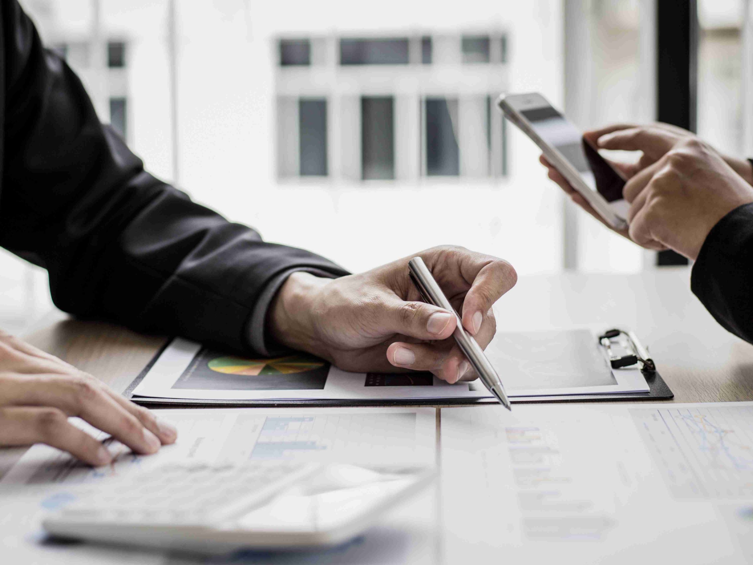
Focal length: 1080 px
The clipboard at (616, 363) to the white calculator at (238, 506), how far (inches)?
approx. 11.1 inches
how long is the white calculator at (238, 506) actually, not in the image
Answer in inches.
approx. 6.3 inches
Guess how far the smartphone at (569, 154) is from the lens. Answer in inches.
approx. 31.2 inches
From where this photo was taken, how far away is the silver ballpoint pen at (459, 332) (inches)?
approx. 23.5 inches
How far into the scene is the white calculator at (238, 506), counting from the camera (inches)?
approx. 17.4 inches
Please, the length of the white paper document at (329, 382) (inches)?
approx. 11.7 inches
